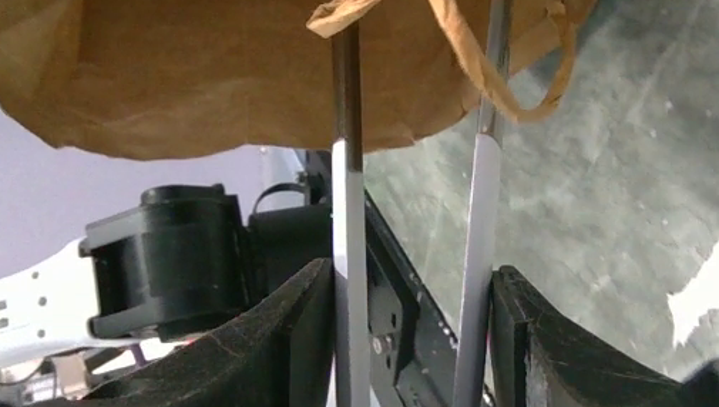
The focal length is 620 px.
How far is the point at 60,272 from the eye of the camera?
14.90 inches

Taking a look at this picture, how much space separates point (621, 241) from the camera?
0.178 m

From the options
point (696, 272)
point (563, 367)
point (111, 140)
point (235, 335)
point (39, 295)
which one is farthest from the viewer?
point (39, 295)

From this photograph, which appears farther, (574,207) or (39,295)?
(39,295)

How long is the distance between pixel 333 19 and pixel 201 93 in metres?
0.100

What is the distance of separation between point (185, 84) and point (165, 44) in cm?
1.6

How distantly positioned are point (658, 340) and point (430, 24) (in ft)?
0.423

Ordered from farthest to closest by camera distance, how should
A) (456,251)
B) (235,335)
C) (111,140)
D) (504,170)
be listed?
(456,251)
(504,170)
(111,140)
(235,335)

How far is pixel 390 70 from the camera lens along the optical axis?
0.704ft

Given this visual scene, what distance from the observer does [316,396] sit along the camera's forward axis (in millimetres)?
112

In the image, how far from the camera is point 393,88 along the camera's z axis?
0.692 feet

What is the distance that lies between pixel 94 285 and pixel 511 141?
255 millimetres

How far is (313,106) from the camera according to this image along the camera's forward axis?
209 millimetres

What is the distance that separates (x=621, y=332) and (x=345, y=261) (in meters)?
0.103

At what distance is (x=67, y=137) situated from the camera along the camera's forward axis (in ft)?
0.622

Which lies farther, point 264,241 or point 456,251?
point 264,241

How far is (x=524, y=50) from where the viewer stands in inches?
7.65

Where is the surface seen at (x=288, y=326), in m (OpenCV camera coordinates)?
(-0.011, 0.020, 0.102)

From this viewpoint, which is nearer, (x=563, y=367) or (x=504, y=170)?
(x=563, y=367)

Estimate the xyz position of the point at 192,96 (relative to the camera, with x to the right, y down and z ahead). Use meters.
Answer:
(-0.052, -0.034, 0.205)

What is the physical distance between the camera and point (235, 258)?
0.375 m

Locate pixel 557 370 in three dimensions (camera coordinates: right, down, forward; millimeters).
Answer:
(25, 21, 76)

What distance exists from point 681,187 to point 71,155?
0.599 meters
